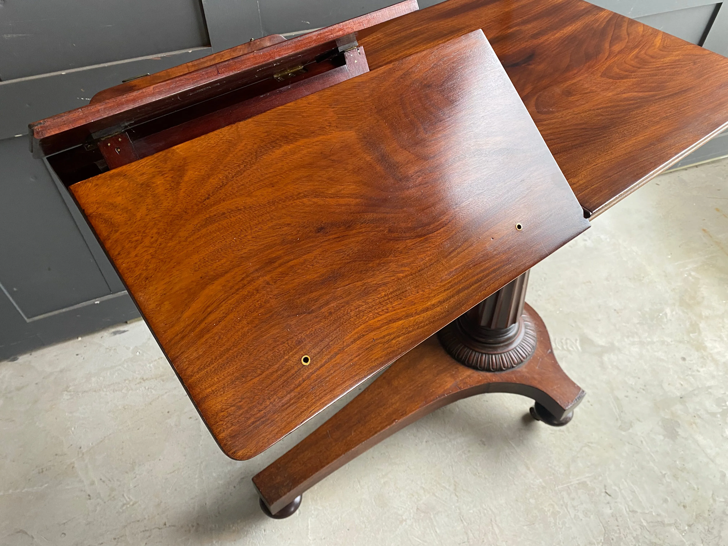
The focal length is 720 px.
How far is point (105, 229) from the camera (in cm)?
64.2
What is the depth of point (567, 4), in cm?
97.2
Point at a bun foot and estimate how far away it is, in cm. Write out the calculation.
Position in the image: (549, 416)
Edges: (529, 411), (570, 420)
Size in pixels = sqrt((570 - 529)^2 + (420 - 411)^2) = 42 px
Physical size ≈ 6.6 cm
Depth = focal length * physical size / size in pixels = 720 * 6.6 / 42 = 113.1 cm
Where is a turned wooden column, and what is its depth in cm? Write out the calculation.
Position in the image: (493, 331)
Edges: (456, 359), (528, 285)
Size in pixels = sqrt((528 - 456)^2 + (359 - 285)^2) = 103 px
Physical size ≈ 15.9 cm
Depth = focal length * physical size / size in pixels = 720 * 15.9 / 103 = 111.1 cm
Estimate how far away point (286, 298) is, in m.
0.666
